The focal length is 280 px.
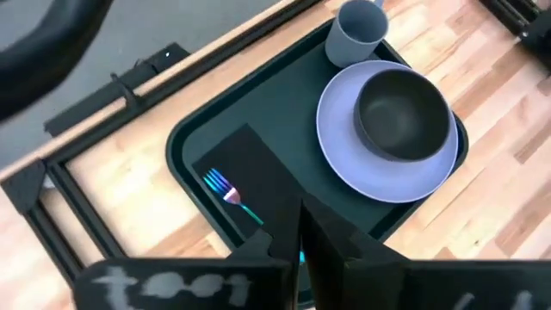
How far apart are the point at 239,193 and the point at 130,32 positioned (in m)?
1.36

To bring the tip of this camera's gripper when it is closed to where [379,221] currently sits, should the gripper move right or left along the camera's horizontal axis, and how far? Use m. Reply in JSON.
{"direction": "right", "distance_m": 0.161}

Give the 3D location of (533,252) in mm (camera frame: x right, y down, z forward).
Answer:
(451, 168, 487)

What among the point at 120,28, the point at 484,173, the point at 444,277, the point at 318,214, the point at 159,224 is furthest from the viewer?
the point at 120,28

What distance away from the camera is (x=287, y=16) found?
0.53m

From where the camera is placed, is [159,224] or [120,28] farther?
[120,28]

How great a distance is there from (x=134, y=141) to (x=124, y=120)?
0.125 feet

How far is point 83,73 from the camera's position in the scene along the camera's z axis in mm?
1319

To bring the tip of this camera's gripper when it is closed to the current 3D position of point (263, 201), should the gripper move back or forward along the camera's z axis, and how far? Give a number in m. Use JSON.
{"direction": "forward", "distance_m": 0.339}

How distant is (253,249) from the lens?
6.4 cm

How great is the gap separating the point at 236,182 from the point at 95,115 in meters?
0.25

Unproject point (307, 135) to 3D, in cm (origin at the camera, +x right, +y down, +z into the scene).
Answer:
(5.3, -3.9, 48.9)

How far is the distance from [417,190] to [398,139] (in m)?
0.09

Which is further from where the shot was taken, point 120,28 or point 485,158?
point 120,28

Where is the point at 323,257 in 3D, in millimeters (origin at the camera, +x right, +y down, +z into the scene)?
(12, 27, 75)

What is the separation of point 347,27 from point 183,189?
398mm

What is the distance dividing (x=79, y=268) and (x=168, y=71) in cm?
33.1

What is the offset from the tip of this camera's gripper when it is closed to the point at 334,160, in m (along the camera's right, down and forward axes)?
(0.083, -0.014, 0.347)

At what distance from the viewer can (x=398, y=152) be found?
0.46 meters

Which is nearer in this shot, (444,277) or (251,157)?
(444,277)

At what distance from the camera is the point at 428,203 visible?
0.49 meters

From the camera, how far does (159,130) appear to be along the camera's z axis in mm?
465

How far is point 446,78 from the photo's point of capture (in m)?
0.55

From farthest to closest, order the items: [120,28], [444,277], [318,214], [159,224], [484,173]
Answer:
[120,28] > [484,173] > [159,224] > [318,214] > [444,277]

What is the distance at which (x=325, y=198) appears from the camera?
0.47 m

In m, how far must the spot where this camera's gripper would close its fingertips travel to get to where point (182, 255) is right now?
0.37

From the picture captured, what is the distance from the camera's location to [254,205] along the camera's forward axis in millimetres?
446
